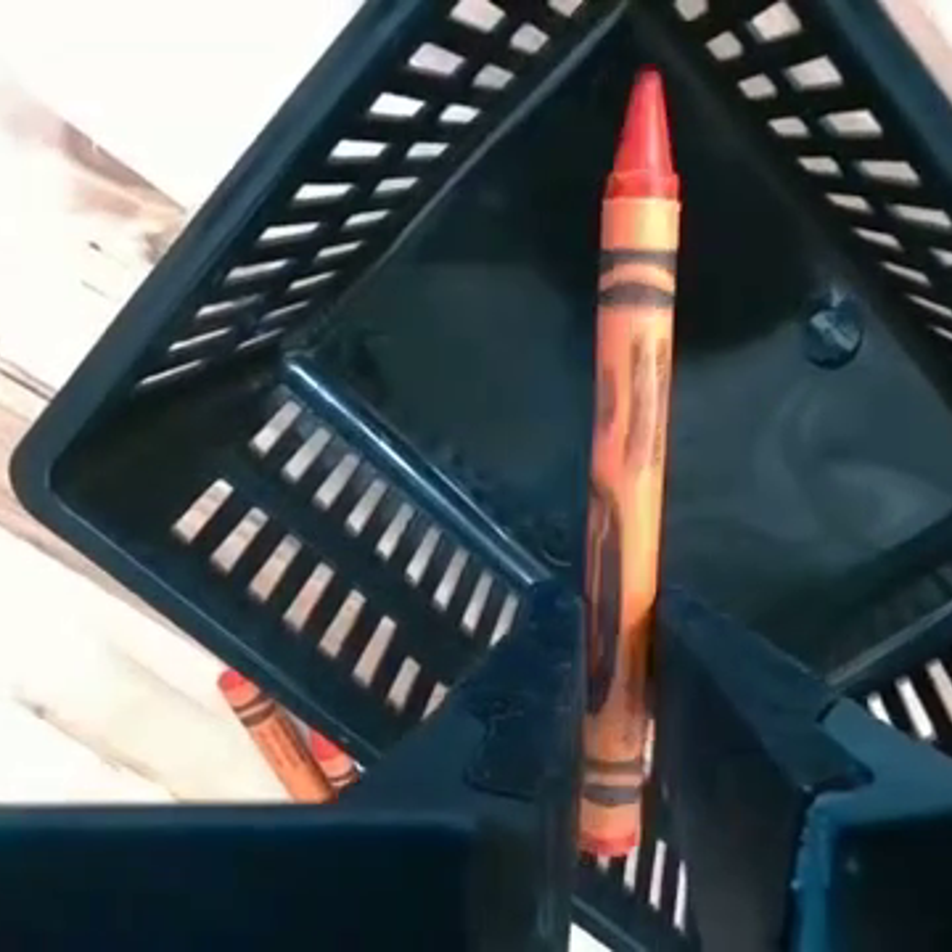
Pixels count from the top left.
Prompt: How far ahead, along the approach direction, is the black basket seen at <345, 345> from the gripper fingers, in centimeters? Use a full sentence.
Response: The along-axis distance from the fingertips to the black basket seen at <345, 345> works out to 5.7cm.

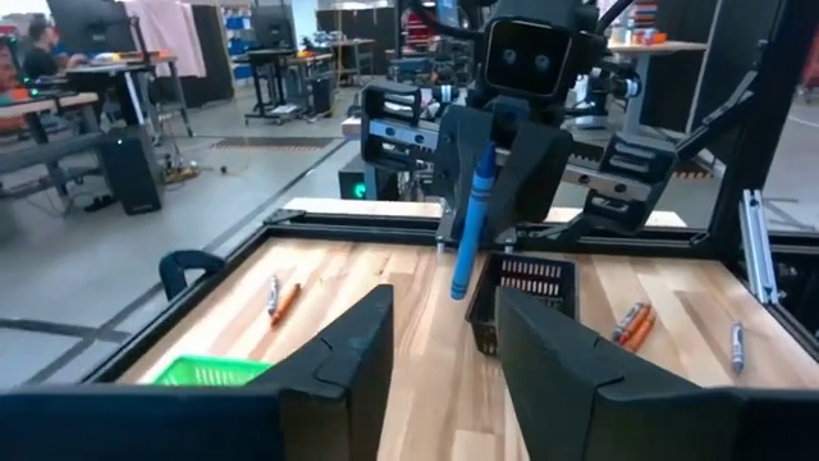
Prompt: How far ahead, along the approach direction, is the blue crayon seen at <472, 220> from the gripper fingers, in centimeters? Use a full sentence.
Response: The along-axis distance from the fingertips to the blue crayon seen at <472, 220> works out to 7.9cm.

